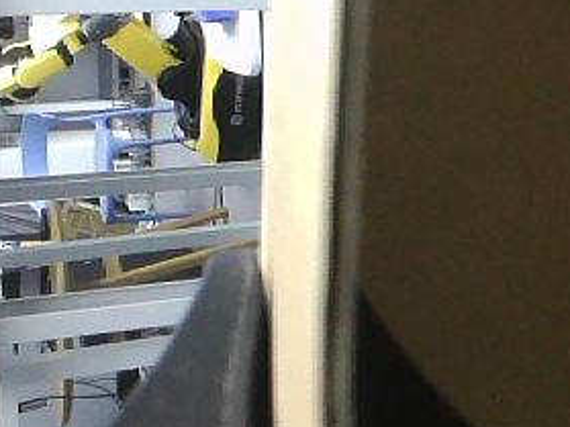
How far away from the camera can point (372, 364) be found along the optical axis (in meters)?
0.09

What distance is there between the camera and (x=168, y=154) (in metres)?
4.42

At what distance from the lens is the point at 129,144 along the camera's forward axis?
14.287ft

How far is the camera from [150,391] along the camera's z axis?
8.9 cm

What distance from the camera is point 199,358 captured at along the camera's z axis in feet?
0.31

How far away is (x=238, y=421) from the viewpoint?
0.277ft
